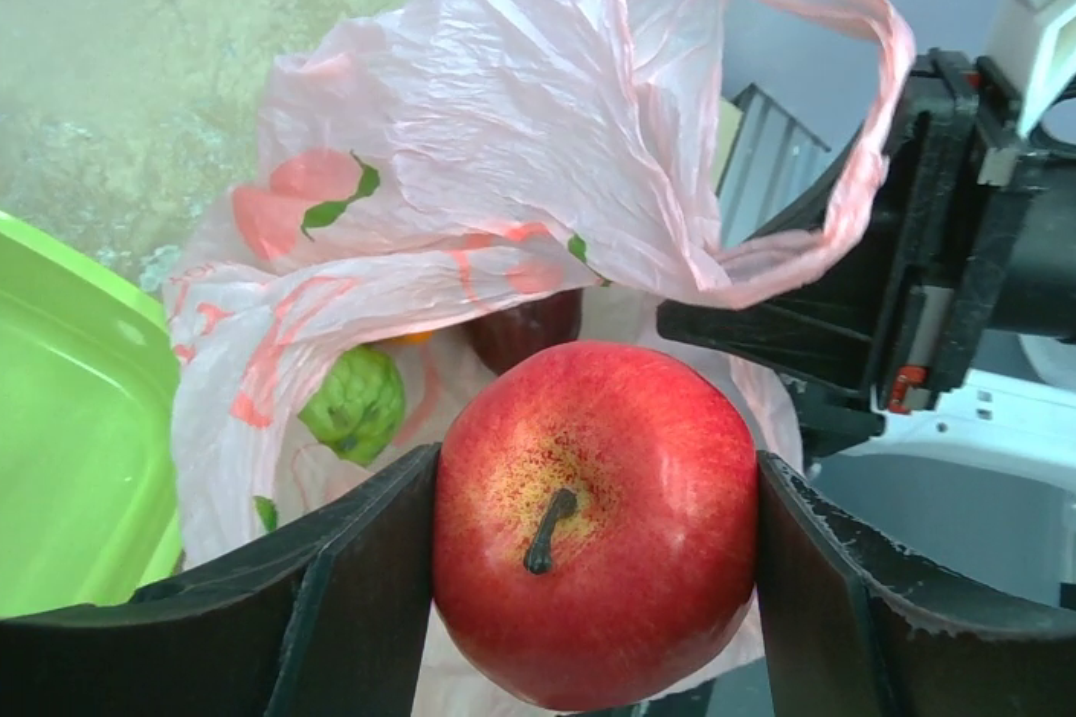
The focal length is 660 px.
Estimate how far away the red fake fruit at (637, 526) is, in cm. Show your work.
True size ≈ 6.0 cm
Edge pixels: (435, 521), (756, 530)
Size in pixels = √((756 - 435)² + (530 - 521)²) = 321 px
Depth = focal length × true size / size in pixels = 660 × 6.0 / 321 = 12.3 cm
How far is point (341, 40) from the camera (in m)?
0.253
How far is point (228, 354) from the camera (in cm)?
20.6
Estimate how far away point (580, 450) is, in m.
0.121
